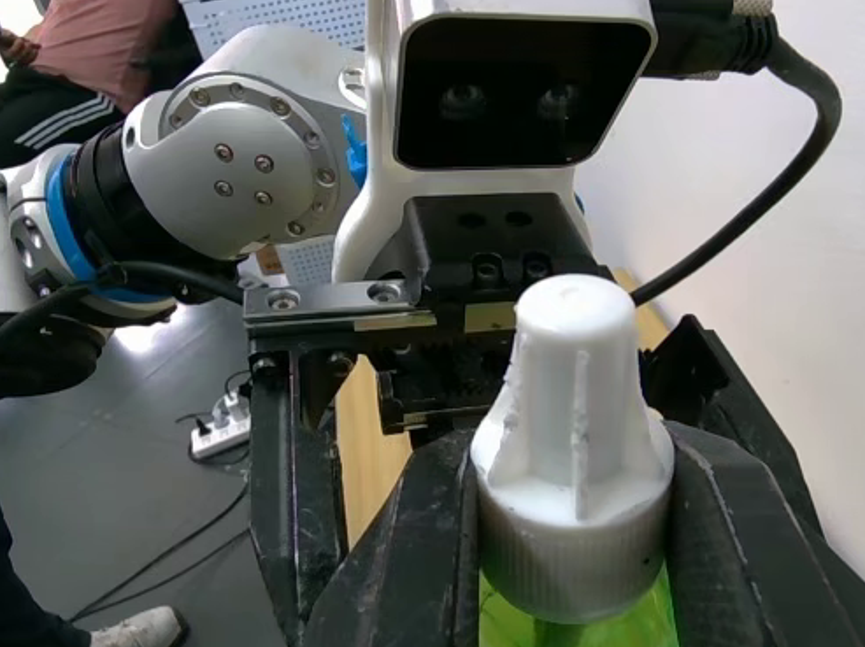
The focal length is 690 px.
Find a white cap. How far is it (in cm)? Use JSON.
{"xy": [572, 456], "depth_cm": 7.7}
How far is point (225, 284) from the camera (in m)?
0.23
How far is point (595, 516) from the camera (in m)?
0.08
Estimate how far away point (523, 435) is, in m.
0.08
